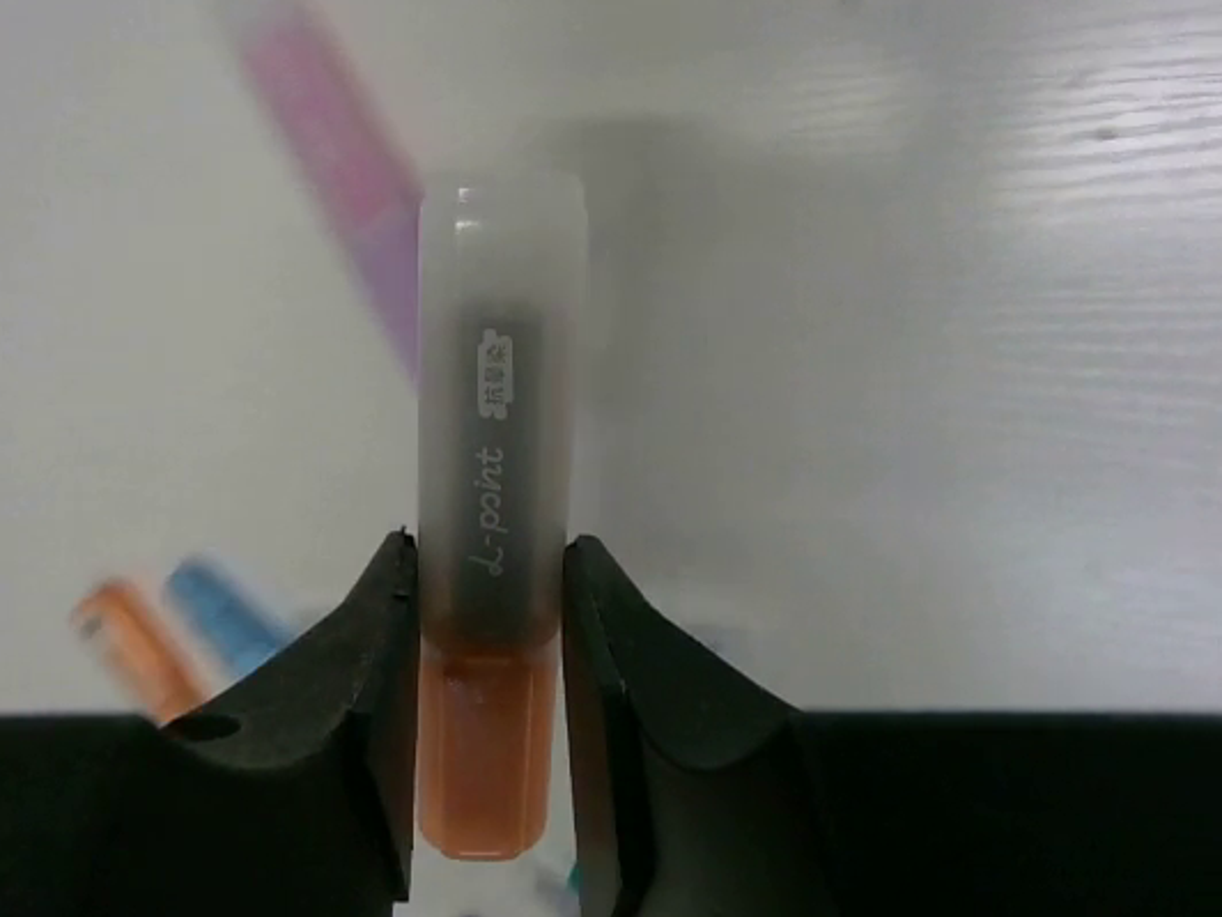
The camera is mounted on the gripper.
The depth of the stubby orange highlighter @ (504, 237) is 11 cm.
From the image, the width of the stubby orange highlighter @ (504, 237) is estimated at 2 cm.
